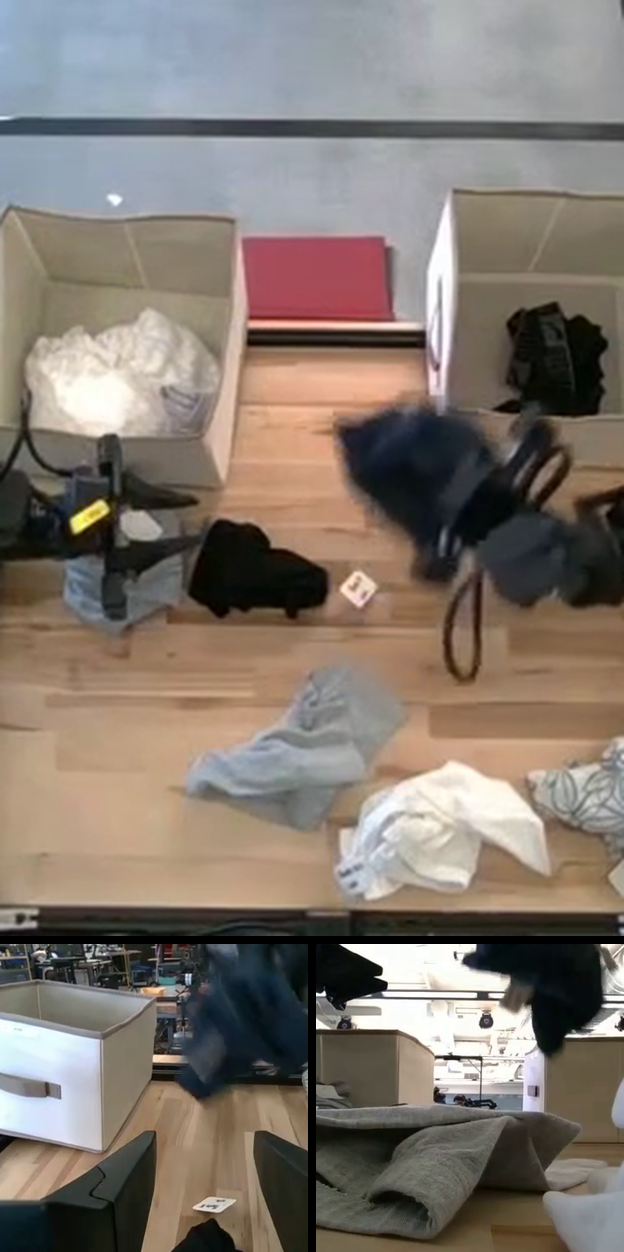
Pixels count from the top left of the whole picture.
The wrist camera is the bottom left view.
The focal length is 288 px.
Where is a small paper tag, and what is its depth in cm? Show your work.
Position in the image: (214, 1205)
Opposite edges: (196, 1204), (232, 1204)
Size in the image = 232 - 196 = 36 px
Real size ≈ 4.7 cm
Depth = focal length × real size / size in the image = 288 × 4.7 / 36 = 37.6 cm
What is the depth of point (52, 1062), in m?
0.41
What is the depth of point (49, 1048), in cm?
39.4
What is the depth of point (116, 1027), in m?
0.40
